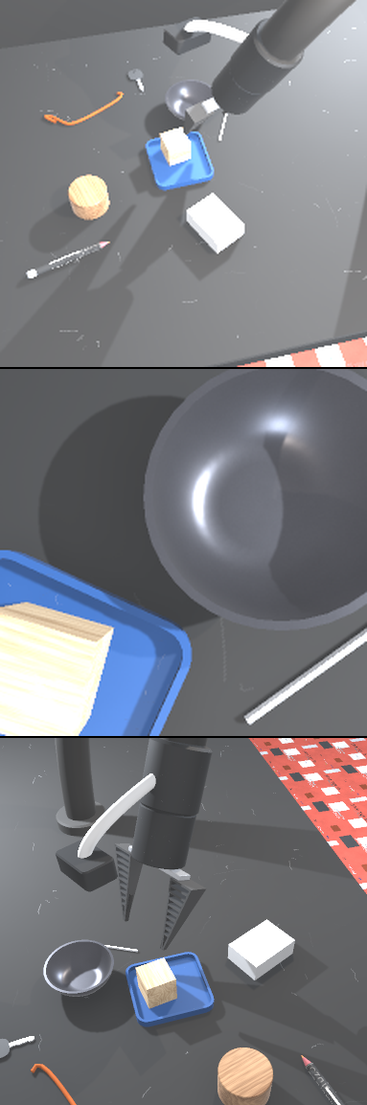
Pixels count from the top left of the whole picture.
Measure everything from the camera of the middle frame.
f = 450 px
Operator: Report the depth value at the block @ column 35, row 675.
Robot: about 13.7 cm
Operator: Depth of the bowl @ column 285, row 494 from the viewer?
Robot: about 17.7 cm
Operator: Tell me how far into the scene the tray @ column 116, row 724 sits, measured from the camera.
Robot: about 17.4 cm
